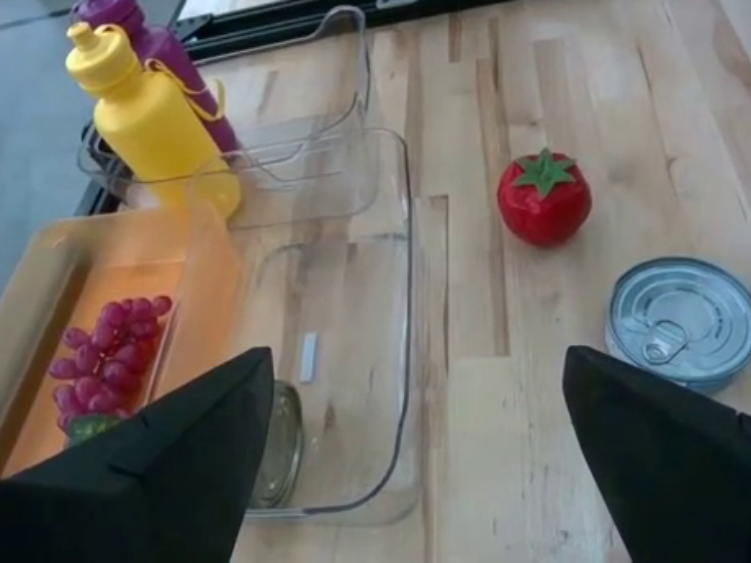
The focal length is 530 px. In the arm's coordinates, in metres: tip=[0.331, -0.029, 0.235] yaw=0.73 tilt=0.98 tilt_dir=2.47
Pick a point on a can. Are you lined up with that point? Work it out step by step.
Can: at (684, 319)
Spot straight below the gripper: (500, 543)
Error right in the image ≈ 0.129 m
Error up in the image ≈ 0.115 m
Image right, in the arm's axes = (cos(yaw), sin(yaw)) = (cos(0.73), sin(0.73)) = (0.745, 0.667)
Image up, in the arm's axes = (-sin(yaw), cos(yaw)) = (-0.667, 0.745)
Move = error right × image right + error up × image up = 0.129 × (0.745, 0.667) + 0.115 × (-0.667, 0.745) = (0.019, 0.172) m
New position = tip + move = (0.331, -0.029) + (0.019, 0.172) = (0.350, 0.143) m
Length of the move = √(0.019² + 0.172²) = 0.173 m
Lined up (within 0.02 m)? 0.173 ≥ 0.02, so no
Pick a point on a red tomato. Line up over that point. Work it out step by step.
Red tomato: at (542, 187)
Spot straight below the gripper: (500, 543)
Error right in the image ≈ 0.060 m
Error up in the image ≈ 0.213 m
Image right, in the arm's axes = (cos(yaw), sin(yaw)) = (cos(0.73), sin(0.73)) = (0.745, 0.667)
Image up, in the arm's axes = (-sin(yaw), cos(yaw)) = (-0.667, 0.745)
Move = error right × image right + error up × image up = 0.060 × (0.745, 0.667) + 0.213 × (-0.667, 0.745) = (-0.097, 0.199) m
New position = tip + move = (0.331, -0.029) + (-0.097, 0.199) = (0.234, 0.170) m
Length of the move = √((-0.097)² + 0.199²) = 0.221 m
Lined up before the move (within 0.02 m)? 0.221 ≥ 0.02, so no
